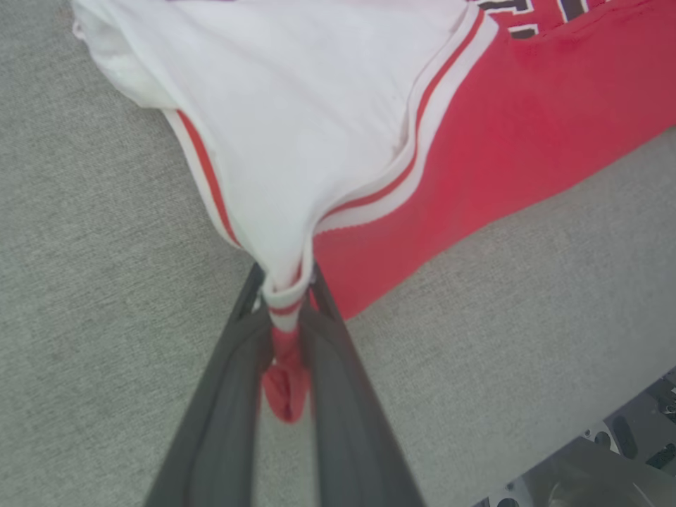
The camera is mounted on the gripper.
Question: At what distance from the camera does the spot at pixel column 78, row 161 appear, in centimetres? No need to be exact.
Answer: 13 centimetres

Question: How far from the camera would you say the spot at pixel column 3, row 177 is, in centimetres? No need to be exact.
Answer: 13 centimetres

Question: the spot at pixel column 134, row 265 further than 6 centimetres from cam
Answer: yes

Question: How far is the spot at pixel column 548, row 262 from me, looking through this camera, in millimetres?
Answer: 186 millimetres

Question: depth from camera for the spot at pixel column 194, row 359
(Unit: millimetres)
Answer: 141 millimetres

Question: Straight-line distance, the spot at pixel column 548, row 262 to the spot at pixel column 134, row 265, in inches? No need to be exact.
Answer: 8 inches

